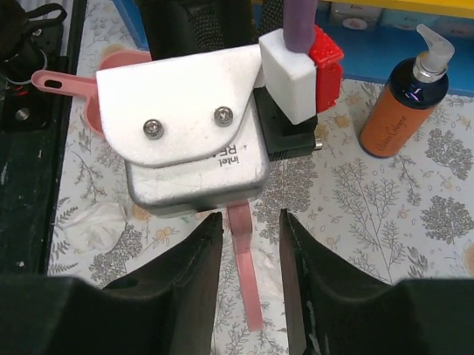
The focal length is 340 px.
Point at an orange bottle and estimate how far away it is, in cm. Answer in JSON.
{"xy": [415, 87], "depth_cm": 32.2}
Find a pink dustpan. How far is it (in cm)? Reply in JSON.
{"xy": [57, 83], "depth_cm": 49.3}
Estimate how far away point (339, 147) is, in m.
0.454
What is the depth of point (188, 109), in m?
0.098
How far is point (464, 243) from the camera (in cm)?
40.5
